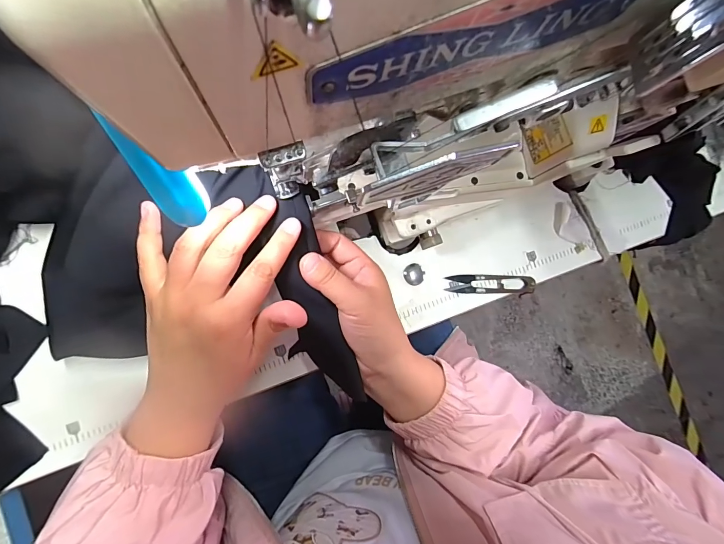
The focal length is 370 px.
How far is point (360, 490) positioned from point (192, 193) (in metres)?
0.310

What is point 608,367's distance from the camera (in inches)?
54.42

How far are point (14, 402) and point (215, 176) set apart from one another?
300 mm

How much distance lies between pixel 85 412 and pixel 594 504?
44.3 centimetres

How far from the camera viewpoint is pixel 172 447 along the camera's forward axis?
25.7cm

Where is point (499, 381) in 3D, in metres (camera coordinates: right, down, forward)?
(0.126, 0.100, 0.340)

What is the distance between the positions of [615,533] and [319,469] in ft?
1.004

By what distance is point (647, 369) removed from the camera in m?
1.419

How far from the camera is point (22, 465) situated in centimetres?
33.7

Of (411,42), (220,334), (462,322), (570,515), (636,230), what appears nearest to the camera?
(411,42)

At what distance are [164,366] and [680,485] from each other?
39.9 cm

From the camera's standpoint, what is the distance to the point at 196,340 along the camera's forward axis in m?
0.236

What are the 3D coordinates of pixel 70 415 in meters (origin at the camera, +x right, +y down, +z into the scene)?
(-0.277, 0.137, 0.354)

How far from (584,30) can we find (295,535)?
0.366m

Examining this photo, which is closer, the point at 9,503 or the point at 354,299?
the point at 354,299

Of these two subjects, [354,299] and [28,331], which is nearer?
[354,299]

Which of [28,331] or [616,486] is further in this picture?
[28,331]

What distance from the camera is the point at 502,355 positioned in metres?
1.302

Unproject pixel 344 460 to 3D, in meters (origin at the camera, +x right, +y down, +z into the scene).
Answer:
(-0.020, 0.224, 0.442)

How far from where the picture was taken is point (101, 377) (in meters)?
0.365

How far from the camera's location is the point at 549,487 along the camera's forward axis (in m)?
0.286

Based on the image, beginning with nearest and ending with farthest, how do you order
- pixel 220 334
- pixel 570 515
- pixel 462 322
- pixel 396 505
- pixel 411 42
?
1. pixel 411 42
2. pixel 220 334
3. pixel 570 515
4. pixel 396 505
5. pixel 462 322

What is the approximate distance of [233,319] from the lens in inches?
9.38
